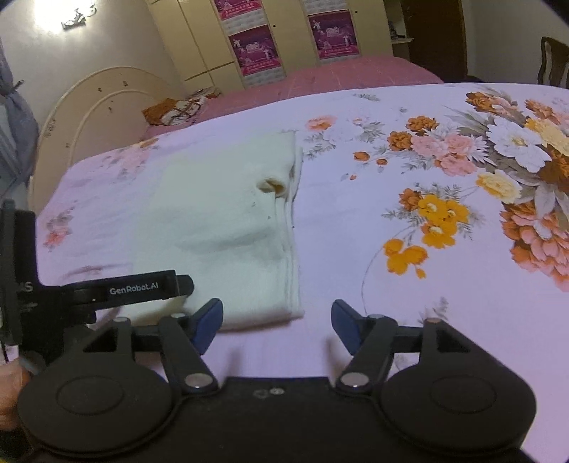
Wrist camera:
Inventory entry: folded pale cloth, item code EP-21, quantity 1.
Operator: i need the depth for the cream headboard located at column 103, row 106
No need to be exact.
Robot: 115 centimetres
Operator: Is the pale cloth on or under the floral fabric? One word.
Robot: On
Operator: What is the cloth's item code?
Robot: The cloth's item code is EP-21.
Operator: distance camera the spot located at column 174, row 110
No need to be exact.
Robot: 161 centimetres
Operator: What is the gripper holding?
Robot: Nothing; its jaws look empty
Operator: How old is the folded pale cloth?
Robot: The photo can't tell me how old the cloth is.
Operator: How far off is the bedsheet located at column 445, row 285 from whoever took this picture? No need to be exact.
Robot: 19 centimetres
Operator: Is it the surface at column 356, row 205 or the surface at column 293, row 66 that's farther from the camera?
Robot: The surface at column 293, row 66
